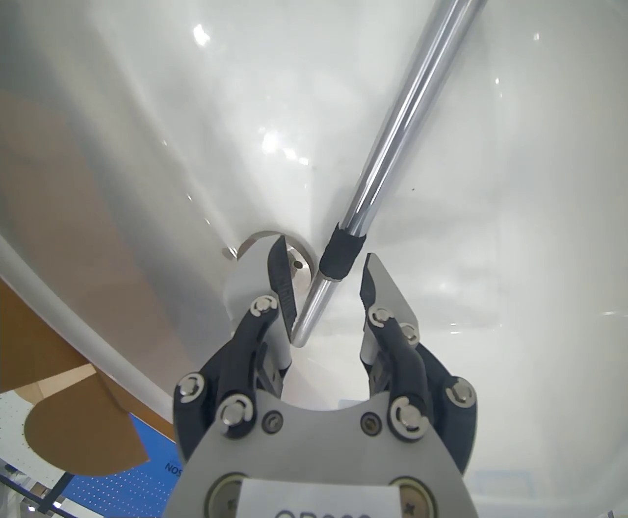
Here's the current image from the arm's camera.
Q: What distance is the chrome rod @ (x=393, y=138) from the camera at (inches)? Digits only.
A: 4.1
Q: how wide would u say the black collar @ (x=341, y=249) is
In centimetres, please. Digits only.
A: 1.9
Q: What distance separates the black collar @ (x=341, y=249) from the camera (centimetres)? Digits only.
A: 13.3
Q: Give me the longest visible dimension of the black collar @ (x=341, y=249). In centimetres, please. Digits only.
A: 3.1
